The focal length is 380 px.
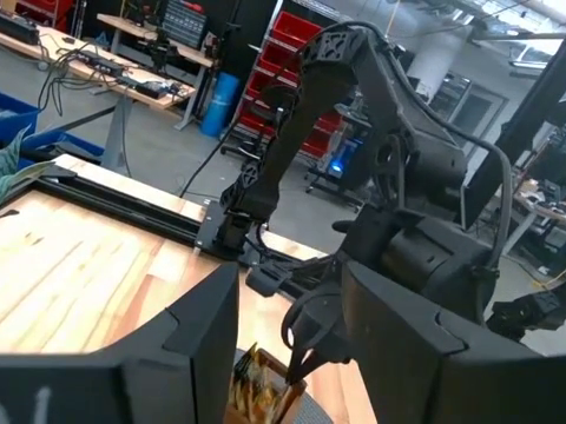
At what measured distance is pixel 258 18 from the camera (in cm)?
397.8

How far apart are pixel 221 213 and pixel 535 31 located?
203.45 inches

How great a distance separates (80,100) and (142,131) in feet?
2.022

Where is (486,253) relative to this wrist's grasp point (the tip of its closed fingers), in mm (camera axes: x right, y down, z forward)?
(140, 10, 168)

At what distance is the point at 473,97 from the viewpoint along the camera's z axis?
481.5 cm

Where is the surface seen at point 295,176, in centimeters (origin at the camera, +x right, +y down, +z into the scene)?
(13.1, -41.0, 438.8)

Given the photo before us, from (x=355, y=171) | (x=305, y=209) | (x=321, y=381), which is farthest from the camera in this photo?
(x=355, y=171)

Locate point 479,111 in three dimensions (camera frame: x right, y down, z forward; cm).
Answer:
(240.6, -124.2, 485.2)

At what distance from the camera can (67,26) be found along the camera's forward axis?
3705mm

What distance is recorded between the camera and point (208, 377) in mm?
68

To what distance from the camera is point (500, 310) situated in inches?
32.20

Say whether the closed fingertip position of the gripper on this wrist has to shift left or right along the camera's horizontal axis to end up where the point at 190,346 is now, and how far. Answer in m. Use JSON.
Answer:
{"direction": "left", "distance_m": 0.018}

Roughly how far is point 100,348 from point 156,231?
286 mm

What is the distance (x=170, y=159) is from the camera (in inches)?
132.54

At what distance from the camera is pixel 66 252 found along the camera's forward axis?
0.543m

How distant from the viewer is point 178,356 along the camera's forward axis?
0.057 m

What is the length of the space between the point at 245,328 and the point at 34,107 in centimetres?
275.2

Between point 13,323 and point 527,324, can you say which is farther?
point 527,324

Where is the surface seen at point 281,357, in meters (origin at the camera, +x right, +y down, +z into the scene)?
(-0.004, 0.212, 0.554)

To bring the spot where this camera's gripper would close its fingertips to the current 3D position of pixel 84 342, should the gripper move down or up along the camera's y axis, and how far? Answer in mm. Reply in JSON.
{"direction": "down", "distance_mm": 132}

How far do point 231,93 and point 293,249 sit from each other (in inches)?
139.98

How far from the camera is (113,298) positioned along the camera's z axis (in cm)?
50.7

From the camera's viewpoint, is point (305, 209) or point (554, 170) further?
point (554, 170)

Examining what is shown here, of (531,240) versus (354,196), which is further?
(531,240)

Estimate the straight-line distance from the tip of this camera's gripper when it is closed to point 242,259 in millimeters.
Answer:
600

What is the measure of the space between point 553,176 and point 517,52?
152.7 centimetres

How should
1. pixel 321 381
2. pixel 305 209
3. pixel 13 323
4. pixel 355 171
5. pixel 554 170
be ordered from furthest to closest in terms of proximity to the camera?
pixel 554 170 > pixel 355 171 > pixel 305 209 > pixel 321 381 > pixel 13 323
